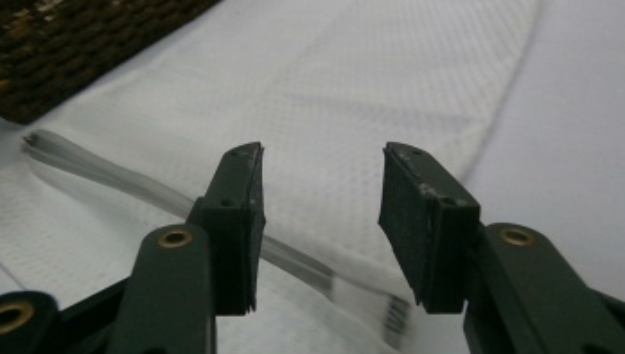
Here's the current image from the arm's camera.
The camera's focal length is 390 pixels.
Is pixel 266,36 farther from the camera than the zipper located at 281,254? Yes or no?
Yes
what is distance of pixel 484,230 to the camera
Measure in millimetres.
76
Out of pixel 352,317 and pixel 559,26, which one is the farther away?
pixel 559,26
